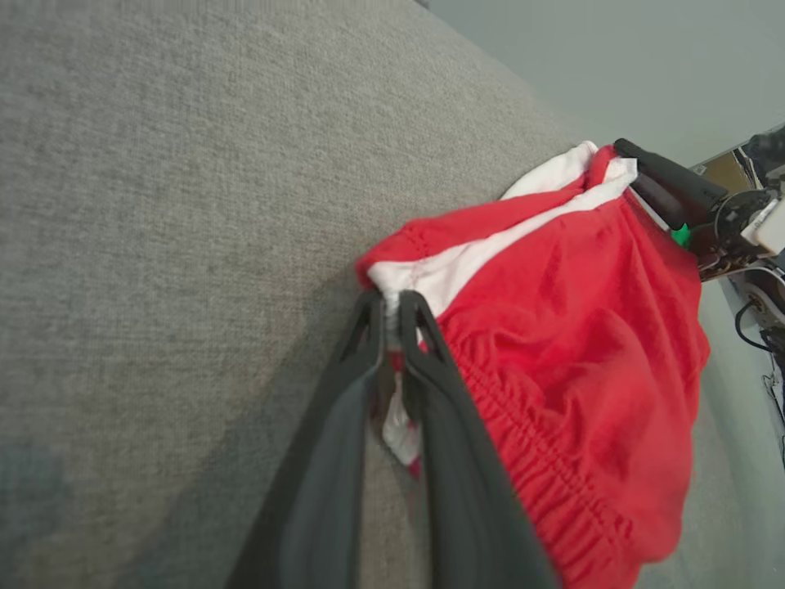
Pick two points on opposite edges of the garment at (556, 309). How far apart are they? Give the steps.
Real size ≈ 15.0 cm
Endpoints: (486, 204), (684, 500)
Size in the image = √((684 - 486)² + (500 - 204)²) = 356 px
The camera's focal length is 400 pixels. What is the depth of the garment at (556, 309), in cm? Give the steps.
Distance = focal length × real size / size in the image = 400 × 15.0 / 356 = 16.9 cm
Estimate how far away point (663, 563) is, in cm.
19.0
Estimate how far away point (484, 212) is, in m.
0.17
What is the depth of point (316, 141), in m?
0.13
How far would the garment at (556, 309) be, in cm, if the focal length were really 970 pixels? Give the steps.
Distance = focal length × real size / size in the image = 970 × 15.0 / 356 = 40.9 cm
